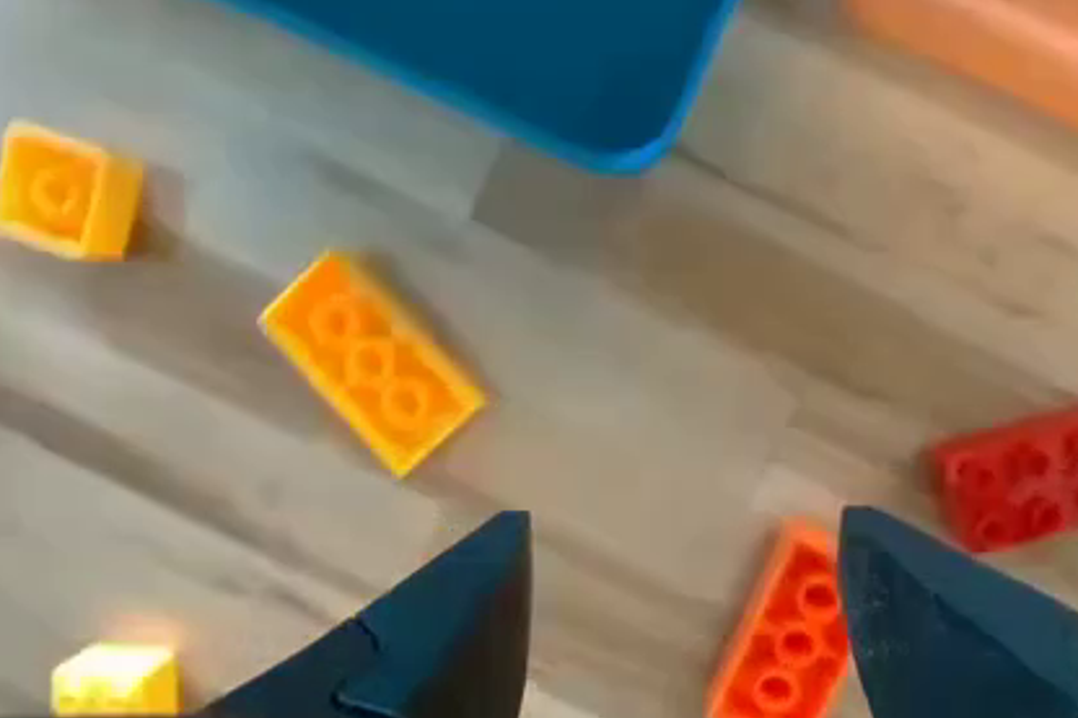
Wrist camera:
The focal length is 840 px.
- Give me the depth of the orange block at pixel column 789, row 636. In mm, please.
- Approx. 255 millimeters
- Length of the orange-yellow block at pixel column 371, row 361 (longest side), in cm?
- Approx. 6.6 centimeters
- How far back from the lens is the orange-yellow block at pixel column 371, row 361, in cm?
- Approx. 25.4 centimeters
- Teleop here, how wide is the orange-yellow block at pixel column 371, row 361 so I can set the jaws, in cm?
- Approx. 3.9 centimeters
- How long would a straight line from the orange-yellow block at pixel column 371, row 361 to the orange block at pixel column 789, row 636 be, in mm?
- Approx. 152 millimeters
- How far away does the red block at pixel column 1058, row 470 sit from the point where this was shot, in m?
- Approx. 0.244 meters
